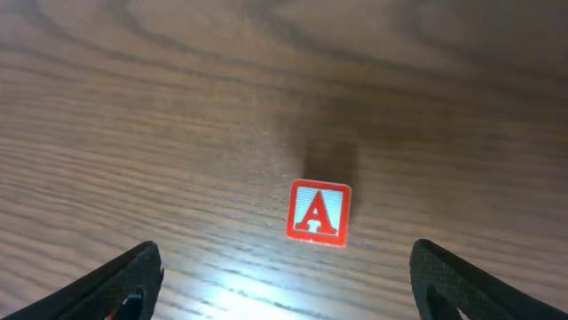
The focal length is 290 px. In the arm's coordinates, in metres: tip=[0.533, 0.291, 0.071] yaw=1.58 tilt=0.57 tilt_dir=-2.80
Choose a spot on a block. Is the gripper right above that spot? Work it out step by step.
Block: pixel (319, 212)
Going straight down, the gripper lands at: (300, 241)
Offset right in the picture ~ 0.009 m
Offset up in the picture ~ 0.014 m
Picture right, in the arm's axes = (cos(yaw), sin(yaw)) = (cos(1.58), sin(1.58)) = (-0.009, 1.000)
Picture up, in the arm's axes = (-sin(yaw), cos(yaw)) = (-1.000, -0.009)
Move = offset right * picture right + offset up * picture up = 0.009 * (-0.009, 1.000) + 0.014 * (-1.000, -0.009) = (-0.014, 0.009) m
Target = tip + move = (0.533, 0.291) + (-0.014, 0.009) = (0.519, 0.300) m
Distance to move = sqrt((-0.014)**2 + 0.009**2) = 0.017 m
Lined up (within 0.02 m)? 0.017 < 0.02, so yes
